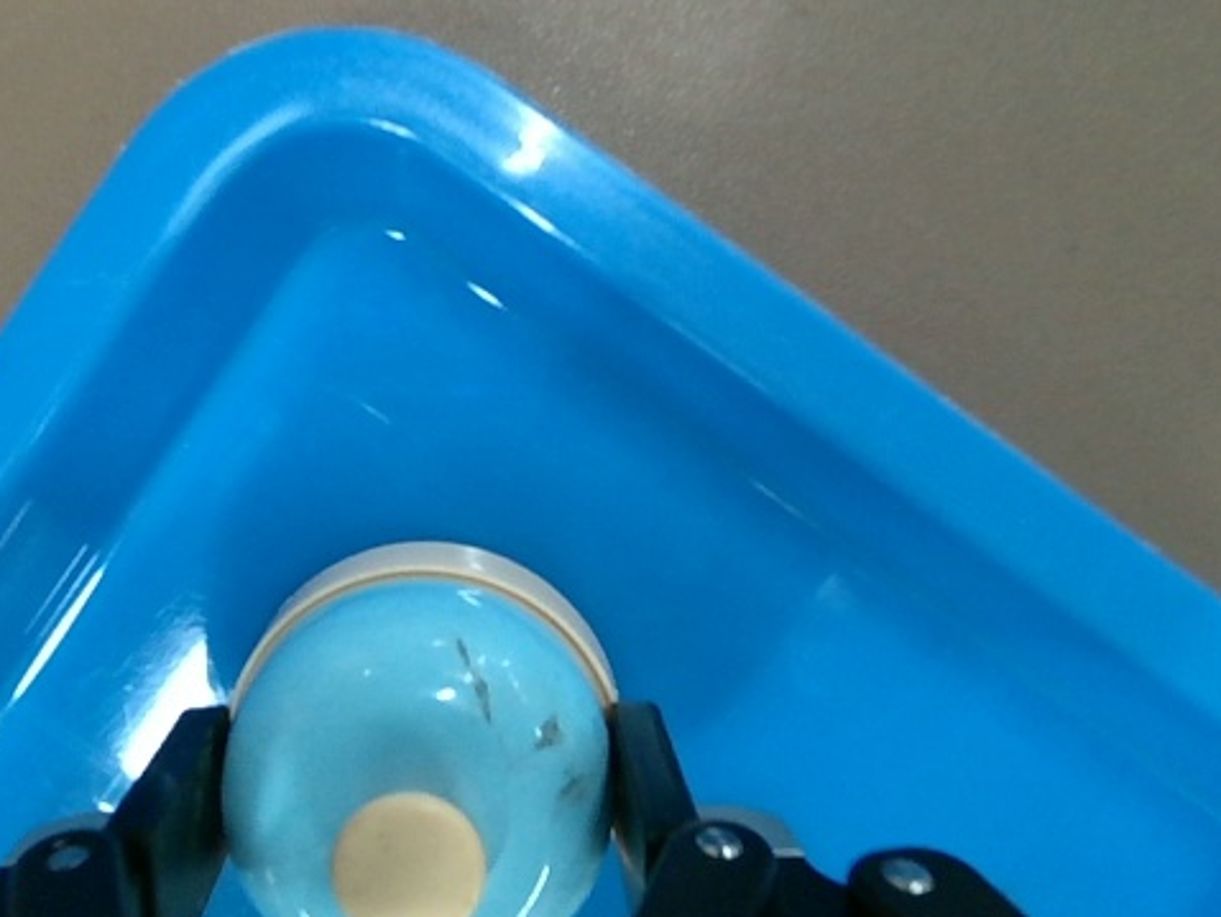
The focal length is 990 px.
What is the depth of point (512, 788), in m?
0.124
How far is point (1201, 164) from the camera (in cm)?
16.9
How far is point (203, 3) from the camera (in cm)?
17.1
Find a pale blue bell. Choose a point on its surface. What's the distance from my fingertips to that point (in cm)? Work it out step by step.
Where the fingertips would meet: at (417, 747), depth ≈ 16.4 cm
Pale blue bell: at (427, 675), depth ≈ 12.7 cm
Ahead = object depth − fingertip depth = 12.7 − 16.4 = -3.7 cm
Right of the fingertips ≈ 0.4 cm
Down from the fingertips ≈ -2.3 cm
Straight-line distance = √(ahead² + right² + down²) = √((-3.7)² + 0.4² + (-2.3)²) = 4.4 cm
